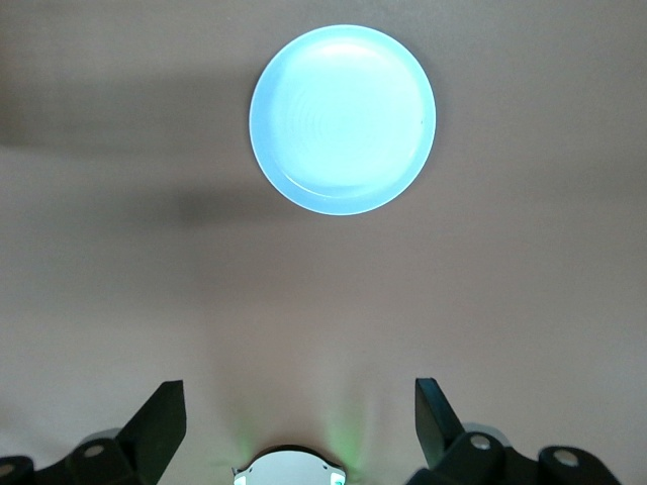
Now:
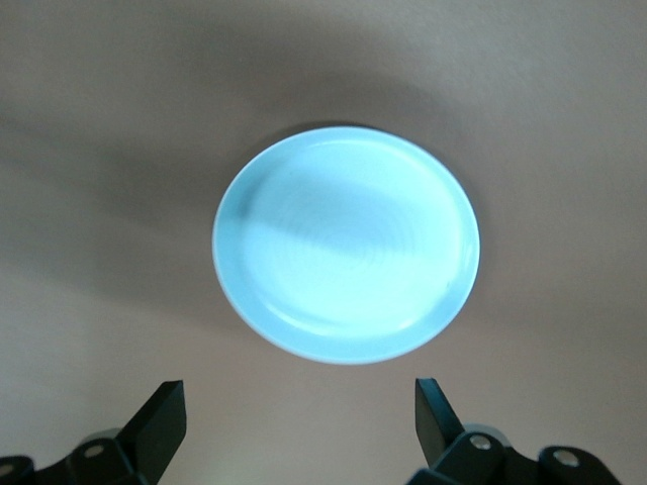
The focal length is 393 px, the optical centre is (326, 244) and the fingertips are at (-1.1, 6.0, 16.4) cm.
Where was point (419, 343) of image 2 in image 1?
[420, 169]
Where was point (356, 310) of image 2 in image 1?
[369, 167]
